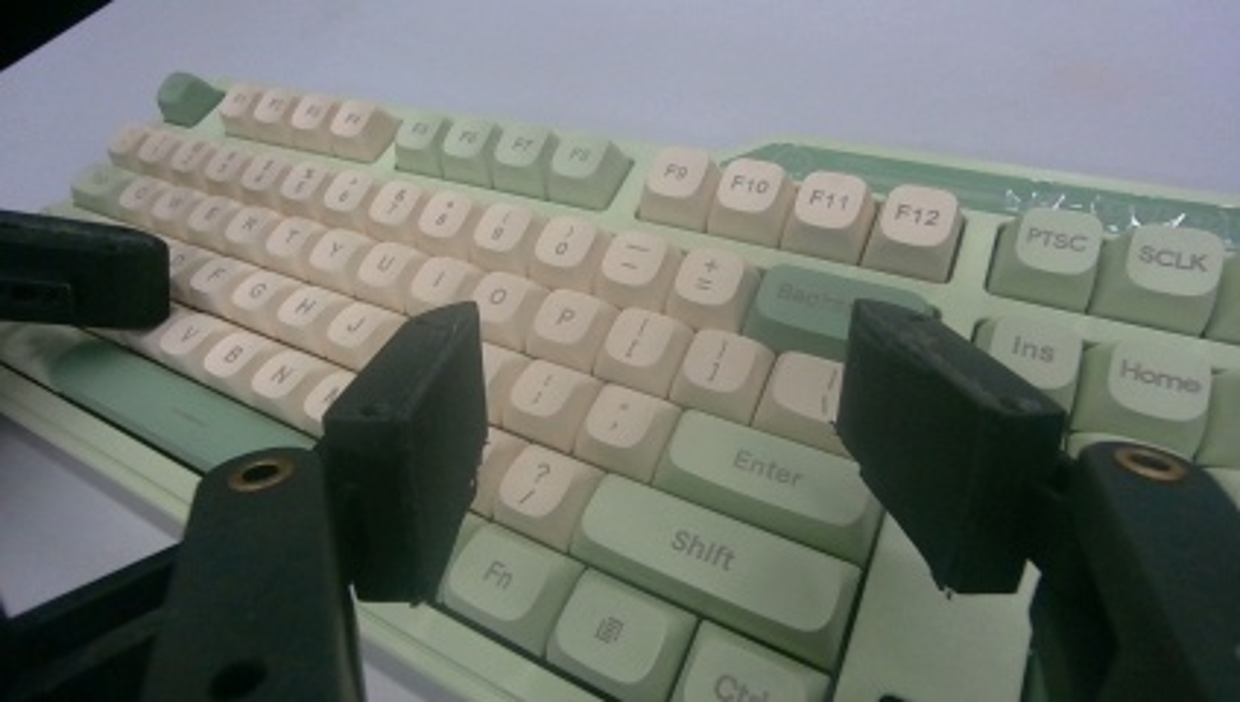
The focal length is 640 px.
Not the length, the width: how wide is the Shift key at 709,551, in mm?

17 millimeters

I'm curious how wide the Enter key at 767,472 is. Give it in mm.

16 millimeters

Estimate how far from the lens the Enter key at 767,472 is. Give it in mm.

119 millimeters

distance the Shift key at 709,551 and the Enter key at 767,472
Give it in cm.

1.8 centimeters

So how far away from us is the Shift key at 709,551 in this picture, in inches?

4.4 inches

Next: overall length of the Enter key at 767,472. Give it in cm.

3.9 centimeters

